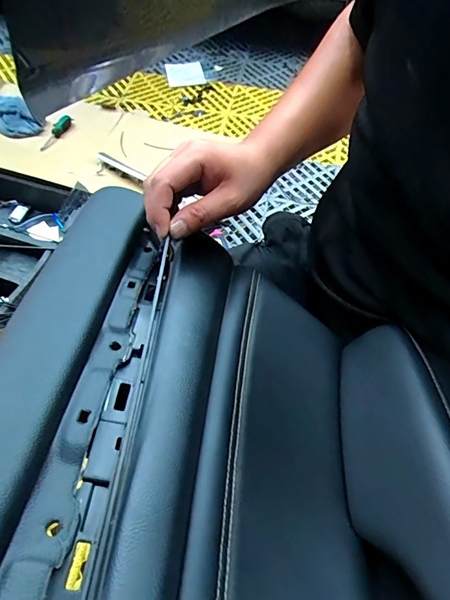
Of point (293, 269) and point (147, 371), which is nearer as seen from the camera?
point (147, 371)

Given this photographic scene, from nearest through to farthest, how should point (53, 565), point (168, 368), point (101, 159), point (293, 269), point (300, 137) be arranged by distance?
point (53, 565) → point (168, 368) → point (300, 137) → point (293, 269) → point (101, 159)

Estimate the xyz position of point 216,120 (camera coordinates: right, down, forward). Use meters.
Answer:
(-0.029, -0.650, 1.386)

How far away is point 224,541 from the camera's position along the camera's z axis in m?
0.232

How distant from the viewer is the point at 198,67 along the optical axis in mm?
1726

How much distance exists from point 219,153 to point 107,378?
0.211 m

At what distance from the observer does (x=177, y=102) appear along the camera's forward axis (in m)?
1.441

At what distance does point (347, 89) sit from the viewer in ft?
1.289

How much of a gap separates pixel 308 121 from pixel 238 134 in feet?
3.472

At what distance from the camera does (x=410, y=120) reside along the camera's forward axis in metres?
0.225

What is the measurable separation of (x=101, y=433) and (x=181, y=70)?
1752mm

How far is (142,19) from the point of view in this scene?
1070mm

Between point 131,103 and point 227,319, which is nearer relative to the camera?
point 227,319

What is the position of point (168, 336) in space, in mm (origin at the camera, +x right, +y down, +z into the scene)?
(-46, 30, 313)

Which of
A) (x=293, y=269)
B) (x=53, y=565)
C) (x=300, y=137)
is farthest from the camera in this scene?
(x=293, y=269)

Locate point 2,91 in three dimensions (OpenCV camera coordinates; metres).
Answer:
(-0.868, -0.813, 1.490)

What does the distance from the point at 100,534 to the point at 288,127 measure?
1.219 ft

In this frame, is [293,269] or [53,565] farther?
[293,269]

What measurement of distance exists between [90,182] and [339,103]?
92.0cm

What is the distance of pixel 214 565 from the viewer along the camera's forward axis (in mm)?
222

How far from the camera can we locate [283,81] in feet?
5.156

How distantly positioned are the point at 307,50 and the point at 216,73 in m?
0.460

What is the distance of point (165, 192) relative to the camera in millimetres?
323
